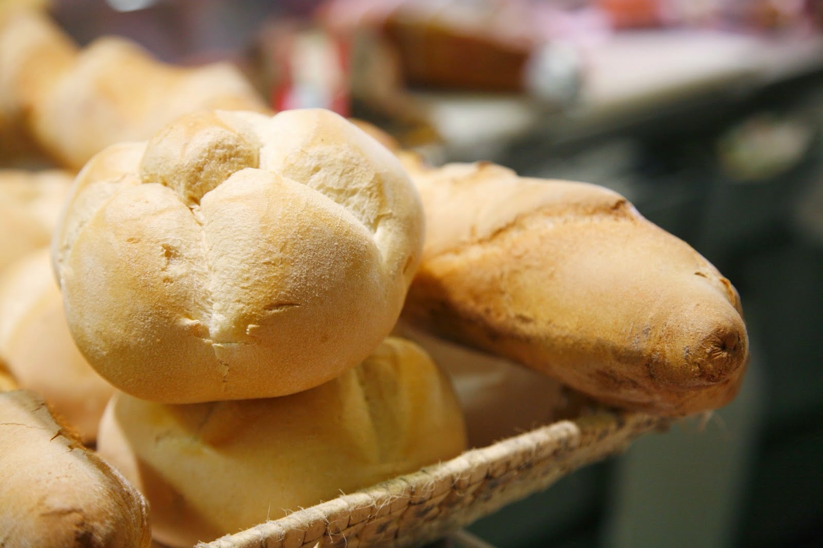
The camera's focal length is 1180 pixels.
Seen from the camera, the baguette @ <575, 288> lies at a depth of 347 mm.
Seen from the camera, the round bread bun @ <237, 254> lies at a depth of 308 mm.
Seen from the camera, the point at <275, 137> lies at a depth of 340 mm.
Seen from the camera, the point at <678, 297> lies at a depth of 327 mm.
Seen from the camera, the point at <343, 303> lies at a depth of 315 mm.
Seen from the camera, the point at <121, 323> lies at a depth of 309 mm.
